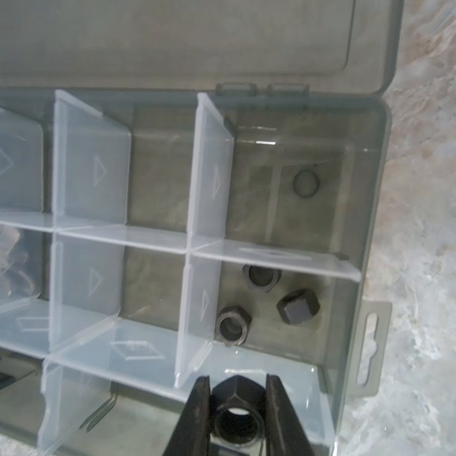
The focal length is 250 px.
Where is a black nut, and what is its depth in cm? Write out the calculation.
Pixel: (298, 306)
Opposite edges: (280, 314), (317, 298)
Size in pixels = √((317 − 280)² + (314 − 298)²) = 40 px
Actual size ≈ 2.5 cm
Depth = focal length × actual size / size in pixels = 250 × 2.5 / 40 = 15.6 cm
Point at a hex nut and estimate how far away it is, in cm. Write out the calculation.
Pixel: (263, 277)
Opposite edges: (243, 275), (278, 282)
Size in pixels = √((278 − 243)² + (282 − 275)²) = 36 px
Actual size ≈ 2.1 cm
Depth = focal length × actual size / size in pixels = 250 × 2.1 / 36 = 14.6 cm
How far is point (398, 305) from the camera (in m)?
0.149
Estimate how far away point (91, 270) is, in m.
0.153
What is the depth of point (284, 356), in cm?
16.4
